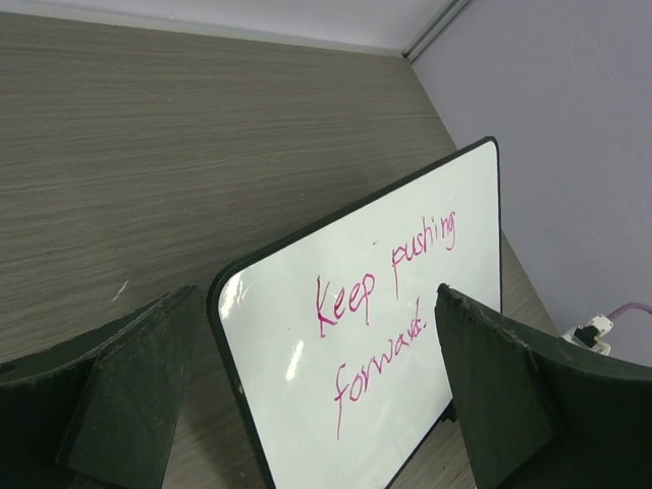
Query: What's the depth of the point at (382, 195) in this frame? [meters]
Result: 0.331
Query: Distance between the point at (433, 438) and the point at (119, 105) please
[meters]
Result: 0.536
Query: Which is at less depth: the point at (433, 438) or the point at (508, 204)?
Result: point at (433, 438)
